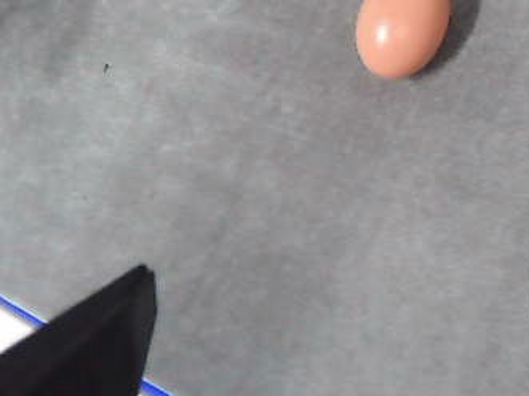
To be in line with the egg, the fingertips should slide 2.7cm right.
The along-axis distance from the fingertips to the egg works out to 22.5cm.
